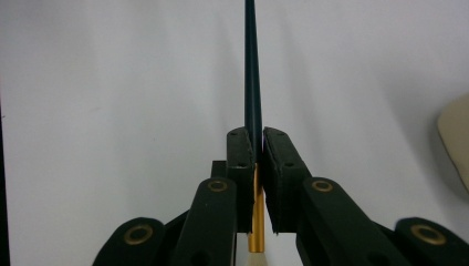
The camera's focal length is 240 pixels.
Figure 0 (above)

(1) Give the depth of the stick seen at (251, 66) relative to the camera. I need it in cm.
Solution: 10.1 cm
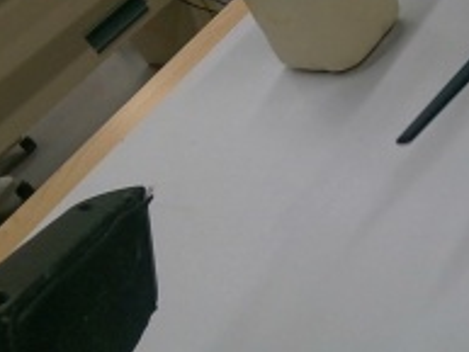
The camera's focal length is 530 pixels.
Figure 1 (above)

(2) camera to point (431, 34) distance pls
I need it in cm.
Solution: 34.6 cm
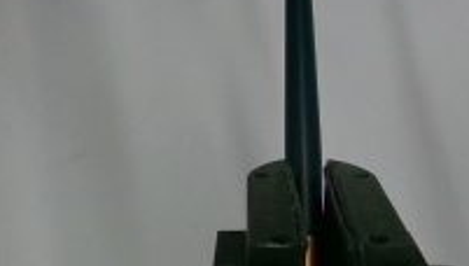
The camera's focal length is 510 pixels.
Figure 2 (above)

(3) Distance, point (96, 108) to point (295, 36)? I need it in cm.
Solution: 12.0 cm
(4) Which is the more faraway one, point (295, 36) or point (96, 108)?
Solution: point (96, 108)
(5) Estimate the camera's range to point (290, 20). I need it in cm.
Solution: 10.5 cm
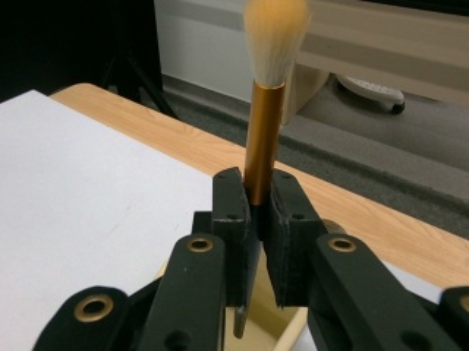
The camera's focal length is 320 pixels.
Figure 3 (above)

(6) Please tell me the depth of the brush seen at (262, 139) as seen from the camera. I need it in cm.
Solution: 8.6 cm
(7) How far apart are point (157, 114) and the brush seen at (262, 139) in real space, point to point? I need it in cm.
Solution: 48.1 cm
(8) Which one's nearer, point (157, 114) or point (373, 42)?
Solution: point (157, 114)
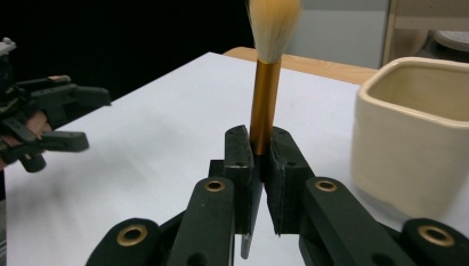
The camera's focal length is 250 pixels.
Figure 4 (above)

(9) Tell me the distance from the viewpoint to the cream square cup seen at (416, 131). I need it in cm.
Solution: 16.1 cm
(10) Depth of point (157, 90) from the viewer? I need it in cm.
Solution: 54.6 cm
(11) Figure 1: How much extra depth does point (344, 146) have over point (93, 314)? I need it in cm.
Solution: 23.3 cm
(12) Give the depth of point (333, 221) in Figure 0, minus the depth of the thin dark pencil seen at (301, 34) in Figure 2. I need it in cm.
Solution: -4.7 cm
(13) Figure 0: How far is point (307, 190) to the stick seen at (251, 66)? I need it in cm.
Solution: 5.6 cm
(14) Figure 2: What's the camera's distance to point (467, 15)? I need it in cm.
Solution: 19.8 cm
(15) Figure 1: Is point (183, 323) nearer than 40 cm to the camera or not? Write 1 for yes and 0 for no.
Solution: 1
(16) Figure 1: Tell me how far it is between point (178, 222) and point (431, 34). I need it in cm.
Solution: 21.1 cm
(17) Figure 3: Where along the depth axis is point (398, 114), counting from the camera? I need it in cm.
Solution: 171.0 cm
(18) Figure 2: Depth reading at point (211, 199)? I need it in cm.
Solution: 18.8 cm
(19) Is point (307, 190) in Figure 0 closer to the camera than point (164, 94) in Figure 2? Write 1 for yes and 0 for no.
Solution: 1
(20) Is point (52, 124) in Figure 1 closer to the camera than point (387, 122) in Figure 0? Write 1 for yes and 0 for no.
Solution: 0
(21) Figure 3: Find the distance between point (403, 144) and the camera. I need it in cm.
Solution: 152.1 cm
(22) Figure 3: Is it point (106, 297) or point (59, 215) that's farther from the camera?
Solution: point (59, 215)
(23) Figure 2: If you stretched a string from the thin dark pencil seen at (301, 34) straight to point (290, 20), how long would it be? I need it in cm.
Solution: 0.5 cm
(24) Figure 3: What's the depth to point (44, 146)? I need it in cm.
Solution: 43.4 cm
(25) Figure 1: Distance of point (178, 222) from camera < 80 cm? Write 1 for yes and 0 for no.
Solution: 1
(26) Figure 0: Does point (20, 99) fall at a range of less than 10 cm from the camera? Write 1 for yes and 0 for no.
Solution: 0
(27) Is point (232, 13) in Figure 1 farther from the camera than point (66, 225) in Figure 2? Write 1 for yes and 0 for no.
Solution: 1
